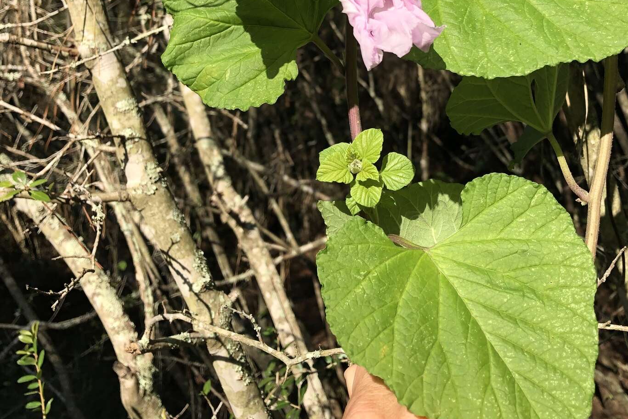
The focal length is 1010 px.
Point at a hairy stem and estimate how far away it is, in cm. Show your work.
Pixel: (602, 155)
Edges: (591, 253), (613, 55)
Apparent size = √((613 - 591)² + (253 - 55)²) = 199 px
True size ≈ 10.3 cm
Depth = focal length · true size / apparent size = 1010 · 10.3 / 199 = 52.3 cm
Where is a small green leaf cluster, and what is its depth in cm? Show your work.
Pixel: (364, 169)
Edges: (319, 163), (413, 175)
Apparent size = √((413 - 319)² + (175 - 163)²) = 95 px
True size ≈ 4.4 cm
Depth = focal length · true size / apparent size = 1010 · 4.4 / 95 = 46.8 cm
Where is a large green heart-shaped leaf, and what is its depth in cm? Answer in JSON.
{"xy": [472, 312], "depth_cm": 44.1}
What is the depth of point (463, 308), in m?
0.44
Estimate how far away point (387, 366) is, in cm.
42.0
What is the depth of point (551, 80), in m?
0.54
